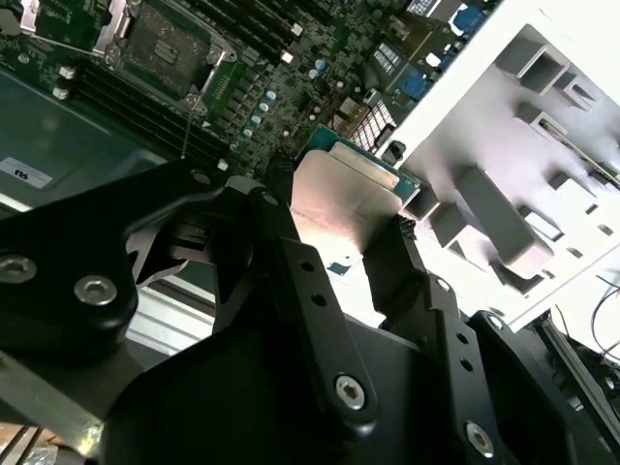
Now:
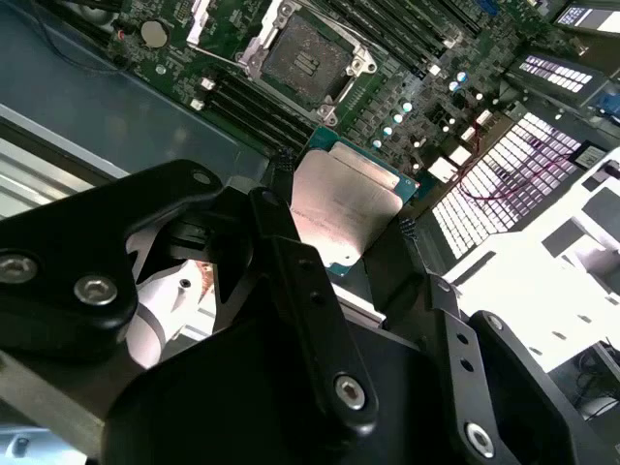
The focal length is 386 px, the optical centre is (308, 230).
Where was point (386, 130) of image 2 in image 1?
[253, 119]
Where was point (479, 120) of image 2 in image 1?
[342, 108]
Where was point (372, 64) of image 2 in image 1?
[232, 53]
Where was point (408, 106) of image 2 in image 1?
[271, 94]
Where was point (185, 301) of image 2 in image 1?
hidden
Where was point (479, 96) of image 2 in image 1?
[339, 84]
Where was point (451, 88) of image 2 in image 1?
[312, 76]
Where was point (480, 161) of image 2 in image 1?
hidden
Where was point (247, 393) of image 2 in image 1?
on the gripper
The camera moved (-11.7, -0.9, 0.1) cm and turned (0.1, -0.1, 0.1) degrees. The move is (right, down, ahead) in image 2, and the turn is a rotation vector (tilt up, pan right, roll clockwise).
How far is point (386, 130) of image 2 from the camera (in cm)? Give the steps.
Match in image 1: (253, 119)
Lens distortion: small
With the camera's turn undone = (253, 119) rotated by (-0.1, 0.1, -0.1) degrees = (254, 120)
Shift in x = 254 - 386 = -132 px
Pixels from centre = 254 - 308 = -54 px
Depth = (focal length * move right - pixels from centre * move ahead) / shift = (386 * (-11.7) - (-54) * 0.1) / (-132) = (-4516.2 - (-5.4)) / (-132) = -4510.8 / (-132) = 34.2 cm
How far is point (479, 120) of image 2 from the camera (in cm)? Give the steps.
Match in image 1: (342, 108)
Lens distortion: small
With the camera's turn undone = (342, 108) rotated by (-0.1, 0.1, -0.1) degrees = (342, 109)
Shift in x = 342 - 479 = -137 px
Pixels from centre = 342 - 308 = 34 px
Depth = (focal length * move right - pixels from centre * move ahead) / shift = (386 * (-11.7) - 34 * 0.1) / (-137) = (-4516.2 - 3.4) / (-137) = -4519.6 / (-137) = 33.0 cm
